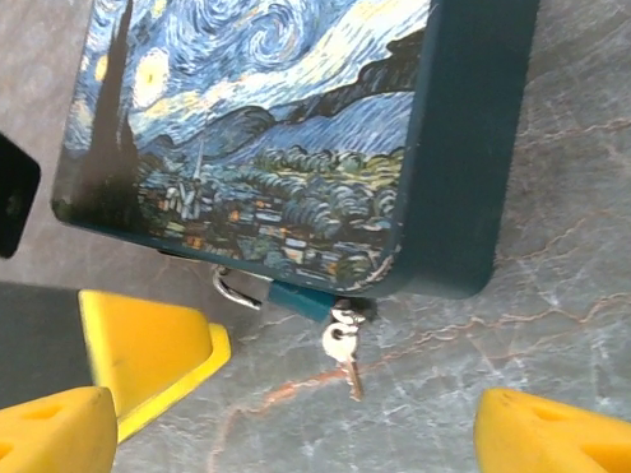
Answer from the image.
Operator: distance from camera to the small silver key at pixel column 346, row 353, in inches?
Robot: 7.9in
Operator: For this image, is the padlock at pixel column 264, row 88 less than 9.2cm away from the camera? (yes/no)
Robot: no
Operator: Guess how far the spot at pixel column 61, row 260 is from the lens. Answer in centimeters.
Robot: 35.3cm
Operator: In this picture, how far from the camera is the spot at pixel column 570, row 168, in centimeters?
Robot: 16.3cm
